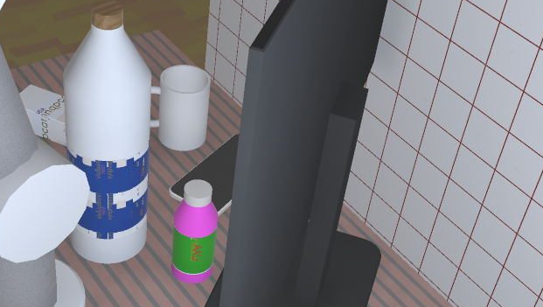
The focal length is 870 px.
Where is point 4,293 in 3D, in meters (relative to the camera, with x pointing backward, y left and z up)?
(-0.849, 0.257, -0.135)

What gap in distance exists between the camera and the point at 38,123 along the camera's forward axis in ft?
3.775

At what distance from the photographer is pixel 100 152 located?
90.0 centimetres

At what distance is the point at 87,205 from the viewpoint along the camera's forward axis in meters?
0.952

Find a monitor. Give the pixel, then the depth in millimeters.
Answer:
(302,171), 738 millimeters

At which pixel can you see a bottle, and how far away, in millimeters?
(109,136), 888 millimeters

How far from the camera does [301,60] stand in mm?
571

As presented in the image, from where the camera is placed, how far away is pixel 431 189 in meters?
1.142

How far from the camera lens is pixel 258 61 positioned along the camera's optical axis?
0.453 meters

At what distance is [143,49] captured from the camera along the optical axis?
134.9cm

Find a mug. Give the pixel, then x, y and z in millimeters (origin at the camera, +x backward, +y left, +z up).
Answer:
(183, 108), at (-1128, 114, 59)

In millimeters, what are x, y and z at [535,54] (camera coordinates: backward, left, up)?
(-934, -285, 107)

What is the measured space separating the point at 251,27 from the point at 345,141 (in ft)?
1.940

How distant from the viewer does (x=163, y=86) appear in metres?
1.125
